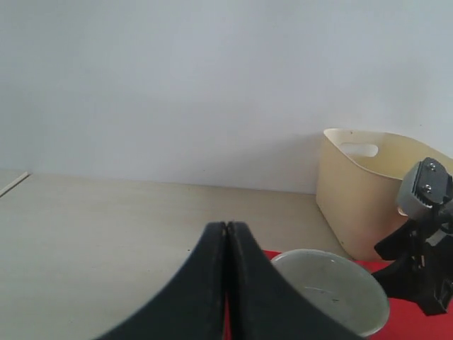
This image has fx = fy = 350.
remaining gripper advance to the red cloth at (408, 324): 8.0 in
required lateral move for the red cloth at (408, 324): right
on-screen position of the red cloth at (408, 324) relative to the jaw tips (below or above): below
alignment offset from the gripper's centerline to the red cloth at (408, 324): right: 8.1 in / down: 9.7 in
